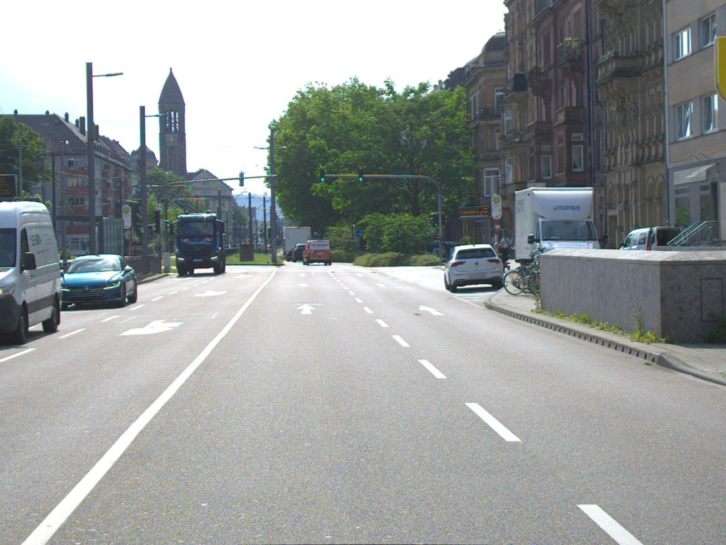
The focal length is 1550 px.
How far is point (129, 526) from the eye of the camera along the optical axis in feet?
28.3

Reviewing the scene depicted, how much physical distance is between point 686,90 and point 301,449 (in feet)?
191

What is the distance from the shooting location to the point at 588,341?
2656 centimetres

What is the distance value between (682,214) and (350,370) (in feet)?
169

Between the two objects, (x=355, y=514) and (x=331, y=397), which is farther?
(x=331, y=397)

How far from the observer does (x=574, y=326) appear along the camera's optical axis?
1141 inches

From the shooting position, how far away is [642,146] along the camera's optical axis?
76922 millimetres

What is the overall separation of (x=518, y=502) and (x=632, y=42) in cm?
7062

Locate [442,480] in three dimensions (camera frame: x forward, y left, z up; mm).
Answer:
(10402, -532, -1380)

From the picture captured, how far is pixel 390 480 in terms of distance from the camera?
10403 mm

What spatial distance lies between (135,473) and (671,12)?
2526 inches

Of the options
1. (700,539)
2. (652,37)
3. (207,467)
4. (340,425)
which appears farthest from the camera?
(652,37)

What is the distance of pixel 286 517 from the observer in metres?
8.96

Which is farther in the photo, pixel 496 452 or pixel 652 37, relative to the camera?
pixel 652 37

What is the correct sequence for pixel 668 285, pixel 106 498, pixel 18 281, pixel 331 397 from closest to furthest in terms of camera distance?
1. pixel 106 498
2. pixel 331 397
3. pixel 668 285
4. pixel 18 281

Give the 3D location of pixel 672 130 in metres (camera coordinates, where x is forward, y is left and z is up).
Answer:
(71.55, -14.22, 6.48)

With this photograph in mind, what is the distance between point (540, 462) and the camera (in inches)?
445

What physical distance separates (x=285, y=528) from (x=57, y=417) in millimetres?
6640

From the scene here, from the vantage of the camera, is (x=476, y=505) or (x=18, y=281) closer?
(x=476, y=505)

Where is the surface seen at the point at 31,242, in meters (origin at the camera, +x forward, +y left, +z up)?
(29.73, 6.34, 0.56)

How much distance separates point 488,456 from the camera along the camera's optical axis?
11612mm

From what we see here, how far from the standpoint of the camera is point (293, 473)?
1065 centimetres

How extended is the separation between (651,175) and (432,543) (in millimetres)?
67367
